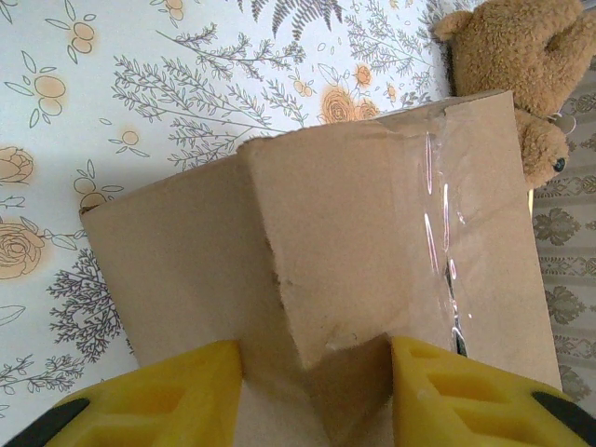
Q: For the cardboard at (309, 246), give the up-or-down offset from the gripper's boresight in the wrist image. I need it in mm.
A: up 34
